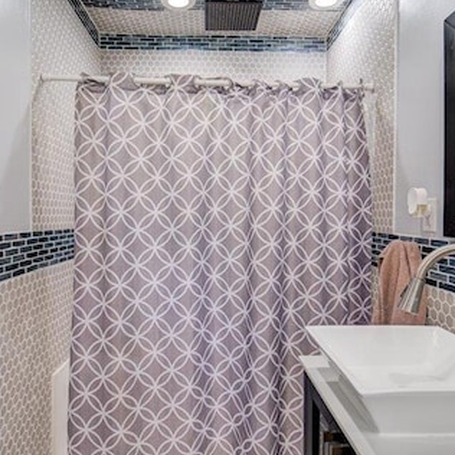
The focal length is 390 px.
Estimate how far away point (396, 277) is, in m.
1.493
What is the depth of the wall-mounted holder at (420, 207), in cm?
138.4
